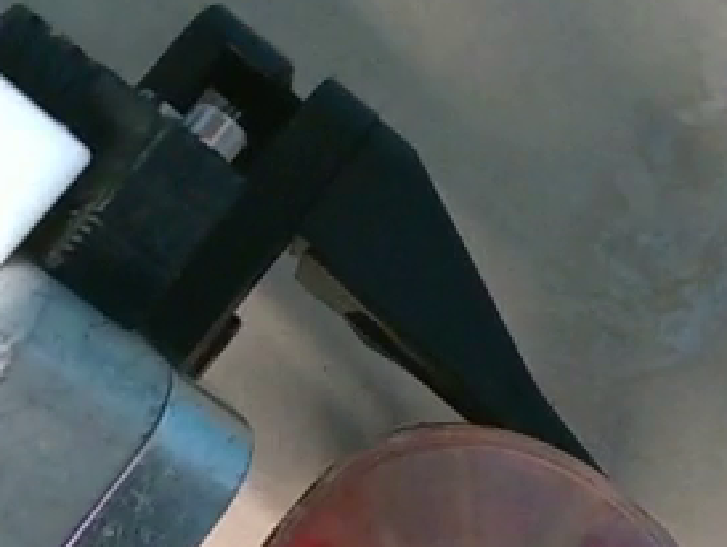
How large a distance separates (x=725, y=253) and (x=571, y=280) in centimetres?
4.3

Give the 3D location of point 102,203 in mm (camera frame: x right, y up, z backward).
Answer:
(-21, 6, -89)

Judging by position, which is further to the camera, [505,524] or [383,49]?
[383,49]

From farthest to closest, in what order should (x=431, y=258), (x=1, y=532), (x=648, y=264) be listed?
(x=648, y=264) > (x=431, y=258) > (x=1, y=532)

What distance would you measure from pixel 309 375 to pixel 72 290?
0.194 metres

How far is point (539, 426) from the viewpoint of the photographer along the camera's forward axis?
0.519 ft

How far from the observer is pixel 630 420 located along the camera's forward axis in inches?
10.62

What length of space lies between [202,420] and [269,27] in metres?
0.228

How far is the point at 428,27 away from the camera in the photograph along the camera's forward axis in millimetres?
297

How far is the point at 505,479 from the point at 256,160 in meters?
0.056

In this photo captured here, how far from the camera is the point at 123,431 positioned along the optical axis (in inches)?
3.25

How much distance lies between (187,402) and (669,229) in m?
0.218

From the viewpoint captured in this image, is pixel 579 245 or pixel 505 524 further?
pixel 579 245

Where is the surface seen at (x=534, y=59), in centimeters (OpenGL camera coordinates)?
(4.8, 5.9, -29.3)

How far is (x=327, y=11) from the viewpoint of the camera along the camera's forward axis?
300 mm

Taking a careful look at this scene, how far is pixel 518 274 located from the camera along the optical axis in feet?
0.920

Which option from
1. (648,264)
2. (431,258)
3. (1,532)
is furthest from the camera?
(648,264)

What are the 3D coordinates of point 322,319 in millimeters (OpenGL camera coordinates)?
(-11, -13, -283)

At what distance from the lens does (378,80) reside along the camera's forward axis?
0.295m

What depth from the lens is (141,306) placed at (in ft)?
0.303

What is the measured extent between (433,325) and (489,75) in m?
0.157

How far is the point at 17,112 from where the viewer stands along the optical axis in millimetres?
84

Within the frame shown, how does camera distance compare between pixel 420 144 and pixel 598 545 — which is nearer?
pixel 598 545
